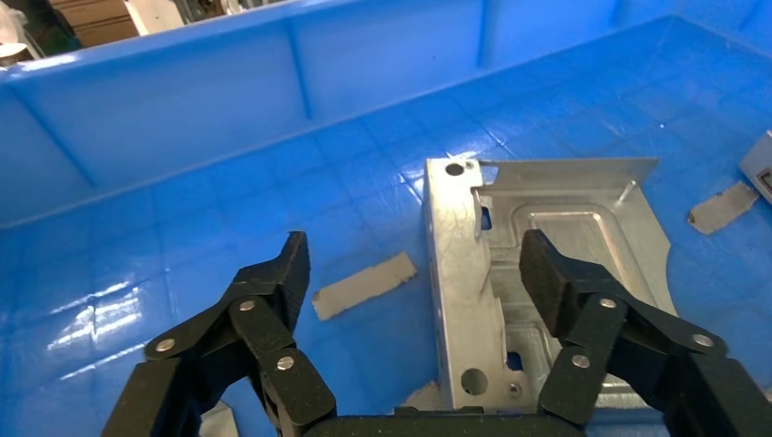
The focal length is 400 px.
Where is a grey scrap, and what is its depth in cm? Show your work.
Pixel: (364, 286)
Edge pixels: (314, 309), (413, 262)
Apparent span = sqrt((413 - 314)^2 + (309 - 262)^2) = 110 px
Actual span: about 7.3 cm
Distance from the camera = focal length * actual span / apparent span = 400 * 7.3 / 110 = 26.5 cm
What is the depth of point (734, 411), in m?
0.083
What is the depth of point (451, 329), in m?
0.195
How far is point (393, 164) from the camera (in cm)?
34.1
